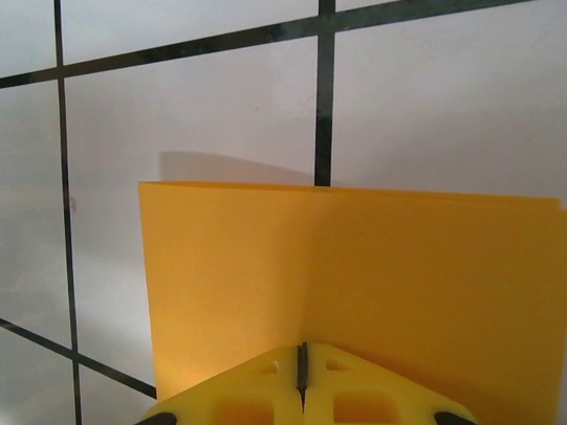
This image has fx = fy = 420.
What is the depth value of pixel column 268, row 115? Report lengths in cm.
9.5 centimeters.
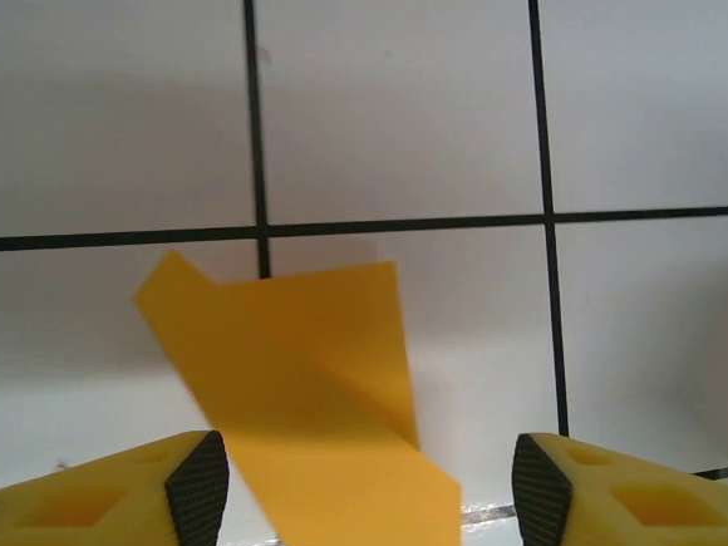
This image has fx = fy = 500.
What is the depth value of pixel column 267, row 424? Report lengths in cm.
14.4 centimeters.
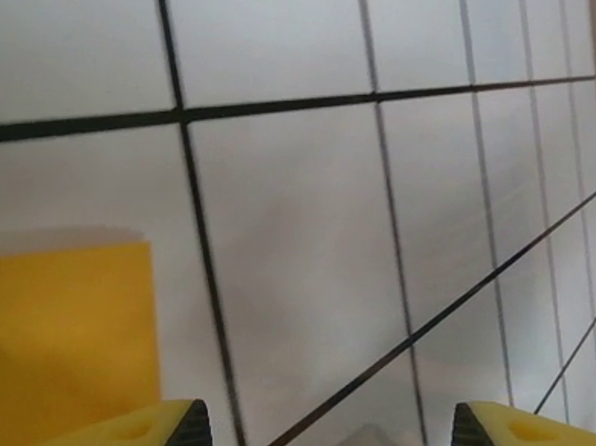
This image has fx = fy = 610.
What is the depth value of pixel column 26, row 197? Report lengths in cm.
12.7 centimeters.
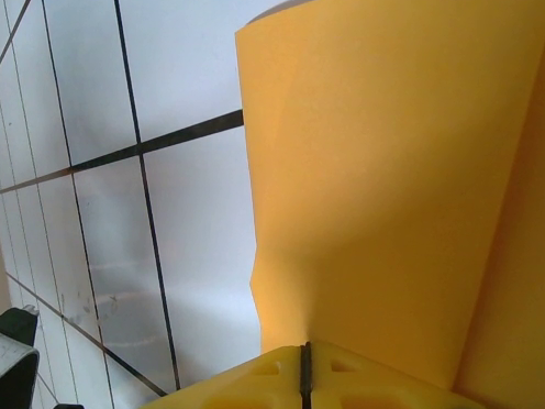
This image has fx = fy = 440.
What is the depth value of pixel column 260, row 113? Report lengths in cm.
9.9 centimeters.
